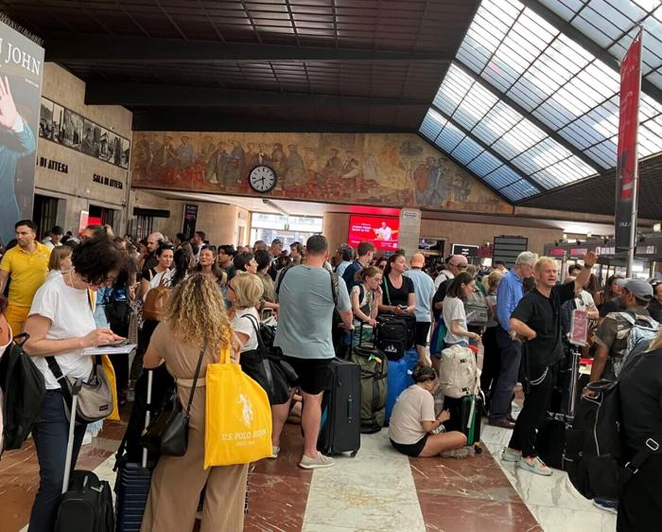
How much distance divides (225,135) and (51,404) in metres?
23.8

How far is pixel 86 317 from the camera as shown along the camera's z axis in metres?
3.02

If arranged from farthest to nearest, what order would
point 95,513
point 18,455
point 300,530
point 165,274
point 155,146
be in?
point 155,146
point 165,274
point 18,455
point 300,530
point 95,513

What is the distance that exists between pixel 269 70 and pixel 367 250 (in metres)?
13.1

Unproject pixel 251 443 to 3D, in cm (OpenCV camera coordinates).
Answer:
(-38, 84, 291)

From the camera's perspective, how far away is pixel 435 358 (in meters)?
7.81

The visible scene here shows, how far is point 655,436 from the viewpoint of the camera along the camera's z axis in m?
2.47

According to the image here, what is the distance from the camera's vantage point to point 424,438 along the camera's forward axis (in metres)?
5.40

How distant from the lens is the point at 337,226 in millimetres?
32062

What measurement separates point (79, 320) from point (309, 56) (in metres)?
15.4

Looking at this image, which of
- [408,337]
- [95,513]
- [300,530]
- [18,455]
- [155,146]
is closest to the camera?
[95,513]

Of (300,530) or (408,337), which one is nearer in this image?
(300,530)

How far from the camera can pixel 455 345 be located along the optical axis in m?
6.09

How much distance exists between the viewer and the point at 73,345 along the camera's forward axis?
9.23 ft

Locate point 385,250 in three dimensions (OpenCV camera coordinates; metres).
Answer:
(2.41, -0.69, 27.23)

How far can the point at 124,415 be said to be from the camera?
231 inches

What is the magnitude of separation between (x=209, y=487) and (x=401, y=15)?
13714 millimetres

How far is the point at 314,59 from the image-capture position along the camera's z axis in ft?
56.0

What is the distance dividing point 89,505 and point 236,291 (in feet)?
5.18

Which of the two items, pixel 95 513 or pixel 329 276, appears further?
pixel 329 276

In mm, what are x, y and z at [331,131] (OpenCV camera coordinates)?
(20, -5654, 25797)

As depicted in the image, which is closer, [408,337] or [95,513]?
[95,513]

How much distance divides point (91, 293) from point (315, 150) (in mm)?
23153
